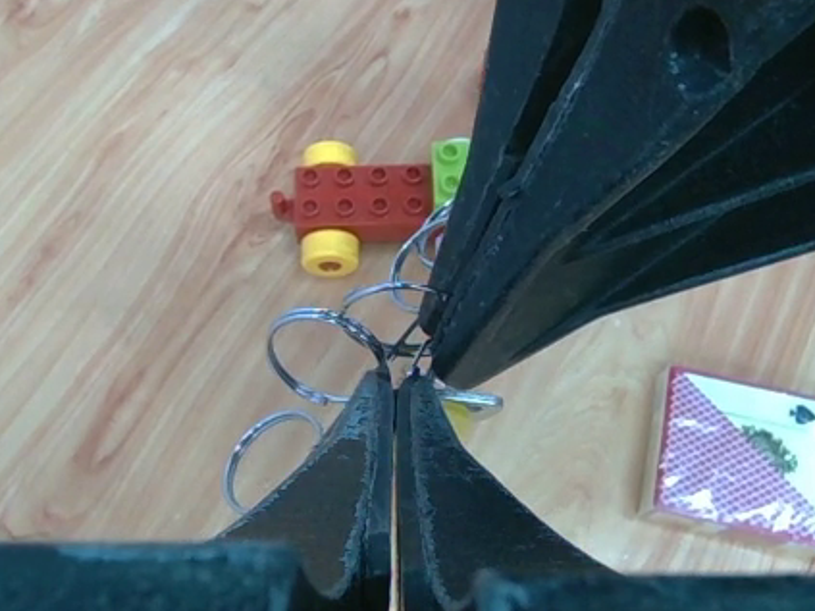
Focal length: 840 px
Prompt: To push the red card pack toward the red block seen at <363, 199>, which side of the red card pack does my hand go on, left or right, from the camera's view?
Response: right

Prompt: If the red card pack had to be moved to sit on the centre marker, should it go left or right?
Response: left

